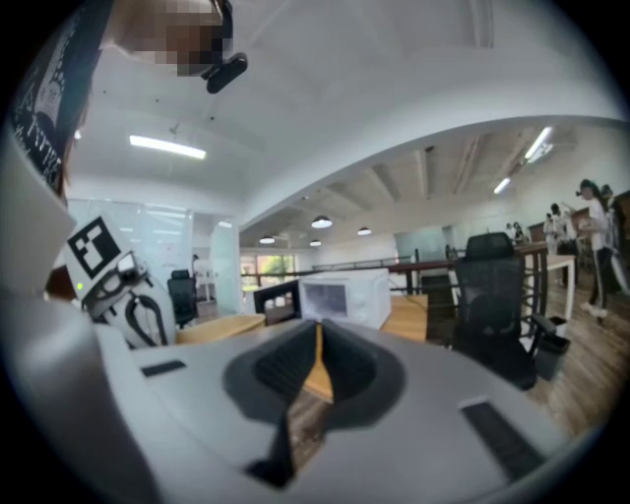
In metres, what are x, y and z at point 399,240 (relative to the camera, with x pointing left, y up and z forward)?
(-3.230, 0.302, 5.493)

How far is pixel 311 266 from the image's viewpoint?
21.743ft

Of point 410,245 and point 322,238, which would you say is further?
point 322,238

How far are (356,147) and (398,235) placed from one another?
16.291 ft

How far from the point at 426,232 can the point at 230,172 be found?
6.722m

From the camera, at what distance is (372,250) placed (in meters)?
5.790

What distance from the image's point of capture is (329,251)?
22.363 ft

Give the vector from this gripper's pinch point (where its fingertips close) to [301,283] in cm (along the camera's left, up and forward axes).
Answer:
(8.2, -14.2, 68.5)

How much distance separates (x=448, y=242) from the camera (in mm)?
4450

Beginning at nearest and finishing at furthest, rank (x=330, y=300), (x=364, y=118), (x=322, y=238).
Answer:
1. (x=330, y=300)
2. (x=364, y=118)
3. (x=322, y=238)

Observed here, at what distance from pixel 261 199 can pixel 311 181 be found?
1.332 m

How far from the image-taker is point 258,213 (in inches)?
108.93

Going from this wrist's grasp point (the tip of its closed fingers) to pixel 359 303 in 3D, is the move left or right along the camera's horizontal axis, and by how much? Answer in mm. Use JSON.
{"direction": "right", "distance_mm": 165}

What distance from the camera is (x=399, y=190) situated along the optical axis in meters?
5.023

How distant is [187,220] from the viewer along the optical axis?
250.4cm

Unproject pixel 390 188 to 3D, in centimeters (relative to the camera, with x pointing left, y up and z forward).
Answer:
(-262.4, 217.5, 488.5)

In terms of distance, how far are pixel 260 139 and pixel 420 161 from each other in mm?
3999

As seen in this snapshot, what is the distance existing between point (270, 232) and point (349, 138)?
5.072 metres

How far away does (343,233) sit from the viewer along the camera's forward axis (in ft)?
21.519

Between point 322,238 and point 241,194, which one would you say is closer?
point 241,194

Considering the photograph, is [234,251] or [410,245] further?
[410,245]

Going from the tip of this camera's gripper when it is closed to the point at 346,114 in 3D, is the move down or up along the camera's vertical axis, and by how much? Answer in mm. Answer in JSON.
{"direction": "up", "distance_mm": 1818}

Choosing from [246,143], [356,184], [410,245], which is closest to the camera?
[246,143]

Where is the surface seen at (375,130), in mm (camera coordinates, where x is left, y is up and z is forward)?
(-631, 1297, 1322)

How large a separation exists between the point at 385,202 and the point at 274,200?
5075 mm

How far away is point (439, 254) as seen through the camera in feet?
15.192

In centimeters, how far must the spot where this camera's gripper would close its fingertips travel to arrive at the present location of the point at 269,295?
51.5
